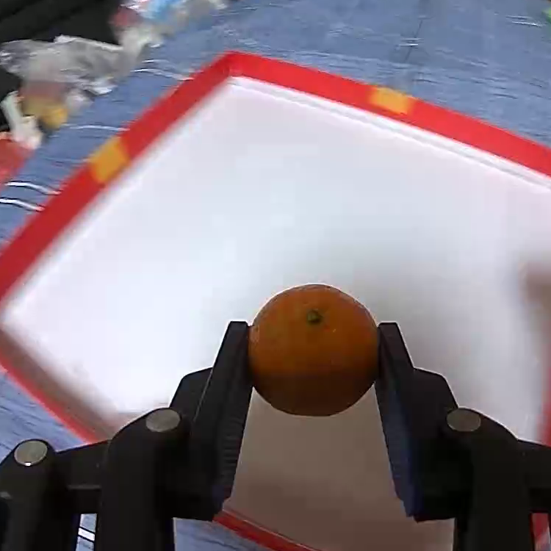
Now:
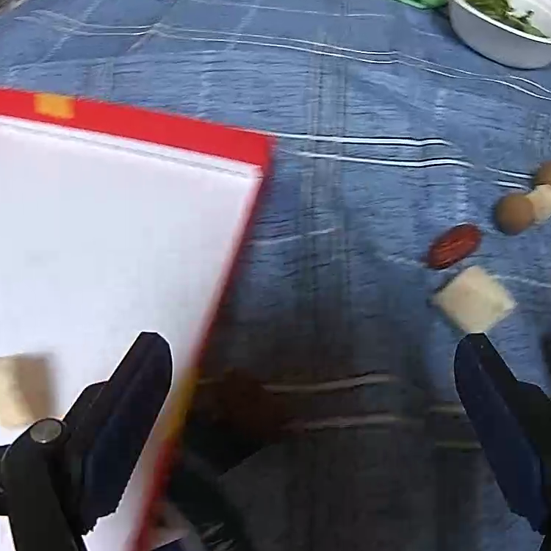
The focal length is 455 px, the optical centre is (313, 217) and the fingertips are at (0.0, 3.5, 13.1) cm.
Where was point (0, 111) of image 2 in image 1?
[317, 92]
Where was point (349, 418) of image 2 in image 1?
out of view
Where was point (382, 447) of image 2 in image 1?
out of view
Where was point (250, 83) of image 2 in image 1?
[530, 111]
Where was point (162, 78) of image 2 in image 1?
[458, 93]
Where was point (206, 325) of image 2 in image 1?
out of view
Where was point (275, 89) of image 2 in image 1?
[549, 119]
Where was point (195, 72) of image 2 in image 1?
[484, 93]
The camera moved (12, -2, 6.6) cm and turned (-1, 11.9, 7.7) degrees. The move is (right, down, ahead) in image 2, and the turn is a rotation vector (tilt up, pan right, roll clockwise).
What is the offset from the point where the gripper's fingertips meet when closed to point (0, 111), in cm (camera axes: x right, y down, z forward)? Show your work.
Same point in image 1: (317, 92)
Lens distortion: too large to triangulate
Estimated depth ≈ 21.8 cm
Right of the camera ≈ -18.6 cm
Down from the camera ≈ -6.3 cm
Offset = (right, down, depth) − fingertips = (-18.6, -6.3, 21.8) − (0.0, 3.5, 13.1) = (-18.6, -9.8, 8.7) cm
Between the fingers? no
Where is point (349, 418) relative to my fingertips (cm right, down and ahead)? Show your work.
Same point in image 1: out of view, so can't triangulate
Estimated depth ≈ 13.9 cm
Right of the camera ≈ 1.2 cm
Down from the camera ≈ 6.6 cm
Offset = (right, down, depth) − fingertips = (1.2, 6.6, 13.9) − (0.0, 3.5, 13.1) = (1.2, 3.1, 0.8) cm
Between the fingers? no
